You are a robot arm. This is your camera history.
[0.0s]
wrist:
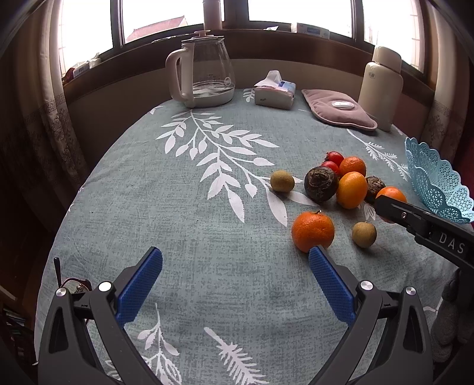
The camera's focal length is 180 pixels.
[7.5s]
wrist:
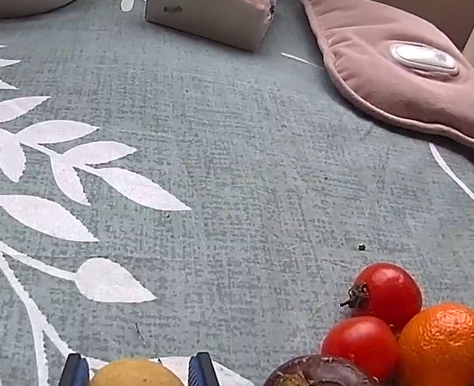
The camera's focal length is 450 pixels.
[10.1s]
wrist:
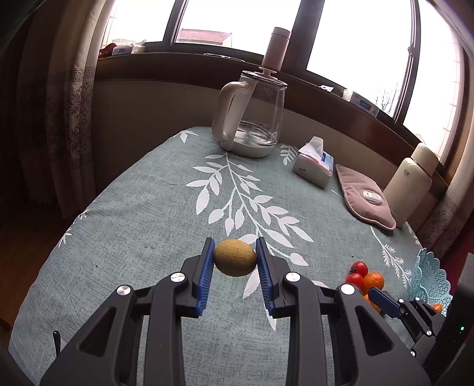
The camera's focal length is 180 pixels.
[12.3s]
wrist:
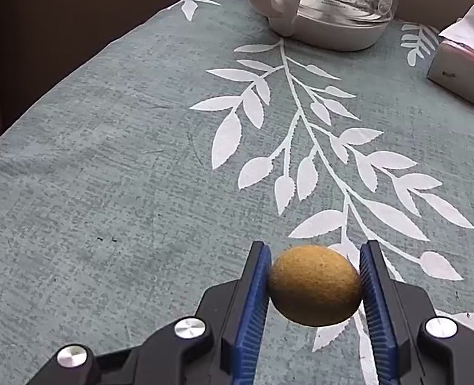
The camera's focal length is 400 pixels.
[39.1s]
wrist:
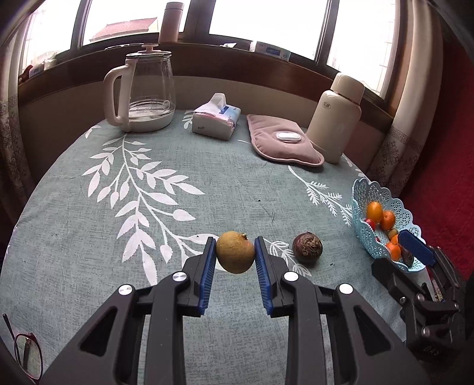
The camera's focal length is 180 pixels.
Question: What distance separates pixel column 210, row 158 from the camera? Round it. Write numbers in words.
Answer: Thirty-two centimetres.

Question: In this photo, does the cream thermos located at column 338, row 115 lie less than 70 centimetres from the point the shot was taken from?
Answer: Yes.

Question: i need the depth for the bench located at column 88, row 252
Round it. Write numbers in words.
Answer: Fifteen centimetres.

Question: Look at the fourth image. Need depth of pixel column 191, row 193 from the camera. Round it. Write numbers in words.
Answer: Twenty-three centimetres.

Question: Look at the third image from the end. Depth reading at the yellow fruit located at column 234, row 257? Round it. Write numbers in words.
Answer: Eleven centimetres.

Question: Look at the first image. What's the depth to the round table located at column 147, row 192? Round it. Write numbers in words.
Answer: Twenty-one centimetres.

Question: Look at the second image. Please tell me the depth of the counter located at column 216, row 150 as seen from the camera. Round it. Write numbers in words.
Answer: Twenty-three centimetres.

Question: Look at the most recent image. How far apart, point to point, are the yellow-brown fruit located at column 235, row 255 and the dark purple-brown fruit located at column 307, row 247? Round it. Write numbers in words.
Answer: Thirteen centimetres.

